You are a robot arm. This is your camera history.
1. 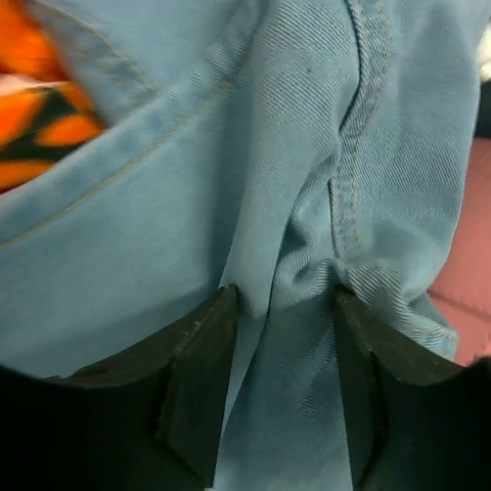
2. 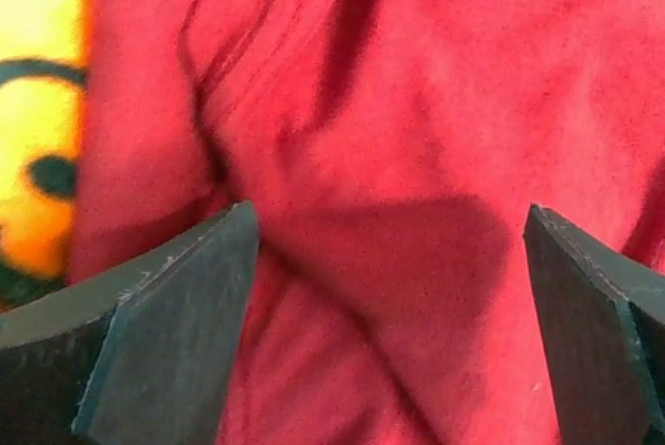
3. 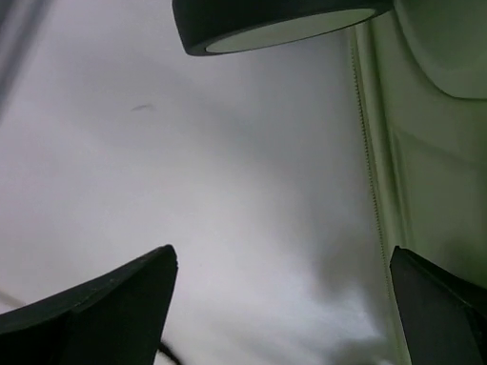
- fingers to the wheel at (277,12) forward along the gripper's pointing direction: 1.1 inches
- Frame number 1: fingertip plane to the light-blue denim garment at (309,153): 0.8 inches
